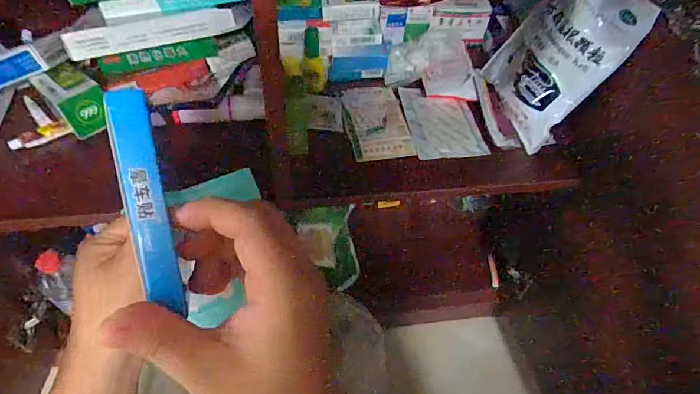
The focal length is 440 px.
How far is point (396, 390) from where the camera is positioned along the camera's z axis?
2.170 ft

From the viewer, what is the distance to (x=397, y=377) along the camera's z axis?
67.9cm

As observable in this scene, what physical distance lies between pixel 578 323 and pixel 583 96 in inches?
12.84

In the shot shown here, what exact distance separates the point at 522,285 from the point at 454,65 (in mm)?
385

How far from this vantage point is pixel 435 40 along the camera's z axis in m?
0.691

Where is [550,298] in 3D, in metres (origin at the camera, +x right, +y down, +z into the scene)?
(0.315, 0.159, 0.692)

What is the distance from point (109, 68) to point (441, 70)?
458mm

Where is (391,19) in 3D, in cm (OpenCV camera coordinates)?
(6.4, -27.8, 68.9)

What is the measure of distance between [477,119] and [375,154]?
172 mm

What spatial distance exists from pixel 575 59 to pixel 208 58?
478 millimetres

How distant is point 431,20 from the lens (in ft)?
2.295

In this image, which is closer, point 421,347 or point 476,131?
point 476,131

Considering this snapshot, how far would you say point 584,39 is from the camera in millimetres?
539

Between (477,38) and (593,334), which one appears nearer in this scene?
(593,334)

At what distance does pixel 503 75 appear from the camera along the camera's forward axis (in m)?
0.661

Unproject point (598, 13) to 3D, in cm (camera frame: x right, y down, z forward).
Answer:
(29.7, -22.0, 52.8)

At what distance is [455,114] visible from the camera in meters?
0.644

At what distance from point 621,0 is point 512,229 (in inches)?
14.95

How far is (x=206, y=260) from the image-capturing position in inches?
8.58

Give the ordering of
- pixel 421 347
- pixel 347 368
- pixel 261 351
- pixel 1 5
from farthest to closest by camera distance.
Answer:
1. pixel 421 347
2. pixel 347 368
3. pixel 1 5
4. pixel 261 351

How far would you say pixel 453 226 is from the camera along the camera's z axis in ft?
2.483

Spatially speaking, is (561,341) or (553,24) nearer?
(553,24)

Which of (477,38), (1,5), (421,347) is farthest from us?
(421,347)
